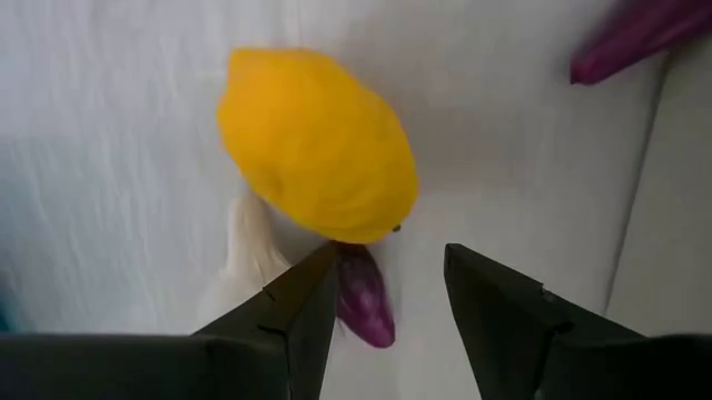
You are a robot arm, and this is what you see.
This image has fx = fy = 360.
Question: is the spot at pixel (21,111) further away than 300 mm from cam
Answer: No

Question: is the spot at pixel (374,29) further away than 65 mm from cam
Answer: Yes

Question: is the spot at pixel (457,151) further away than 200 mm from cam
Answer: No

Question: is the spot at pixel (265,148) further away than 50 mm from cam
Answer: Yes

Question: is the spot at pixel (165,221) further away than 300 mm from cam
Answer: No

Question: is the spot at pixel (190,207) further away than 100 mm from cam
Answer: Yes

